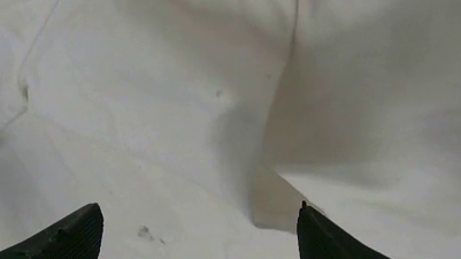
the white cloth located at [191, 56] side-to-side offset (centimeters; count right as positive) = -0.6
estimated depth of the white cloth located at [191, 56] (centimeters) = 20.6
